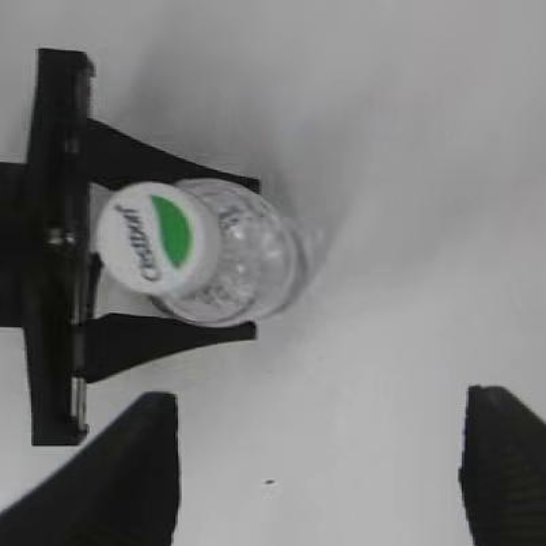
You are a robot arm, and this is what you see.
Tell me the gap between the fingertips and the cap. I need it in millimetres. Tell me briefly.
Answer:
90 millimeters in a straight line.
